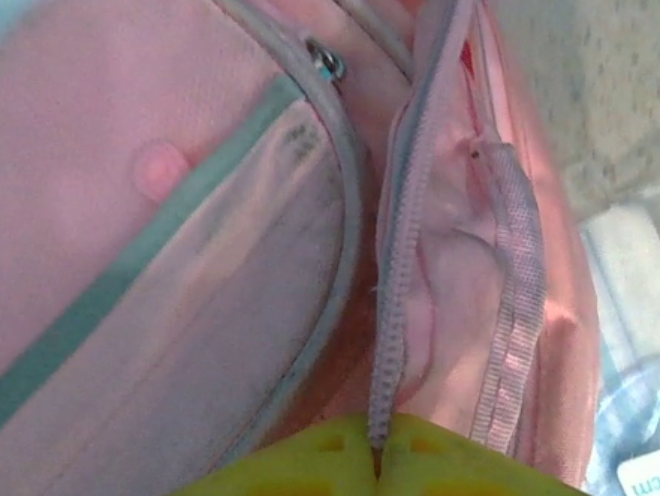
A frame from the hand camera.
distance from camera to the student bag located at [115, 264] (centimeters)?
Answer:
18.8
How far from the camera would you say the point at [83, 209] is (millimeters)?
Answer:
192
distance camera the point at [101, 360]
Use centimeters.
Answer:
18.4
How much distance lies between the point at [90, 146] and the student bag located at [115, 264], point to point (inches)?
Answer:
1.6
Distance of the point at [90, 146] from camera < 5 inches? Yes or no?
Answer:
No
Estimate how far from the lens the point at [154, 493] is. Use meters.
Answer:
0.177
